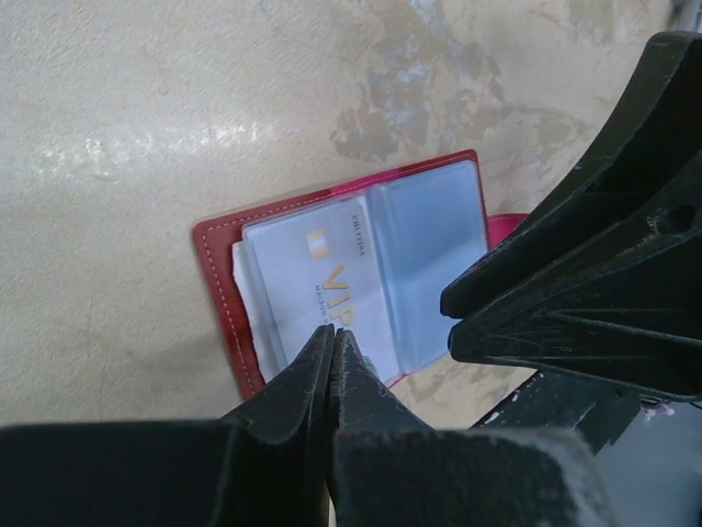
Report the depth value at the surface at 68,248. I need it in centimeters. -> 13.0 centimeters
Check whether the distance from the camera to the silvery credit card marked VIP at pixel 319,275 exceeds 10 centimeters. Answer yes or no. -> yes
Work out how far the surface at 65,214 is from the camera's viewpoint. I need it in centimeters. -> 12.9 centimeters
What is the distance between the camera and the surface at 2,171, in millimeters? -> 119 millimeters
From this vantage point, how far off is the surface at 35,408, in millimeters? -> 130 millimeters
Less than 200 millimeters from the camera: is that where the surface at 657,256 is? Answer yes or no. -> yes
